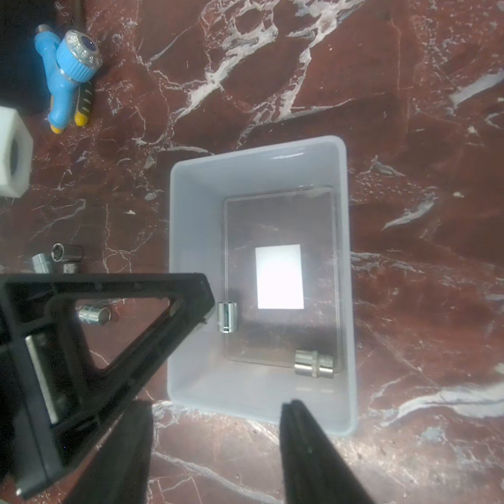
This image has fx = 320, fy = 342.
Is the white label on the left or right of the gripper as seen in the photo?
right
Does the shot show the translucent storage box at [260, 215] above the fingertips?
yes
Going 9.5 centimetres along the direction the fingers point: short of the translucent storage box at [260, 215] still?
yes
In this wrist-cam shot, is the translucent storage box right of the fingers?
yes
